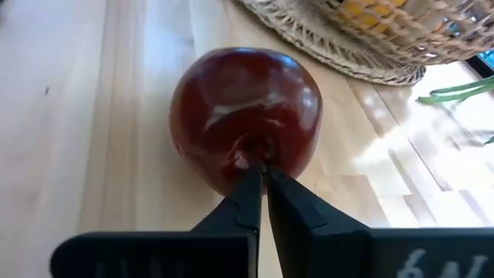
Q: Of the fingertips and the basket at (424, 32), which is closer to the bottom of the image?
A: the fingertips
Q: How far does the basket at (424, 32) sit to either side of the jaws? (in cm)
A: right: 18.6 centimetres
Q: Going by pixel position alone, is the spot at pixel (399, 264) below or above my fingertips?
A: below
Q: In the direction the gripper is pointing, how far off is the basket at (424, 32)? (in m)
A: 0.204 metres
